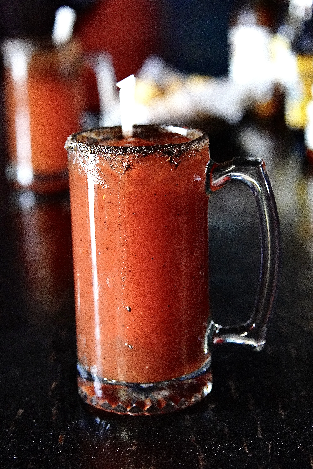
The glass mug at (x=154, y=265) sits 0.512m from the camera.
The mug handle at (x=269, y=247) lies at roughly 0.530m from the camera.
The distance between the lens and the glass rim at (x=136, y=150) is 0.500m.
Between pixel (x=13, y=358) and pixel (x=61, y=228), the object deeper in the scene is pixel (x=61, y=228).
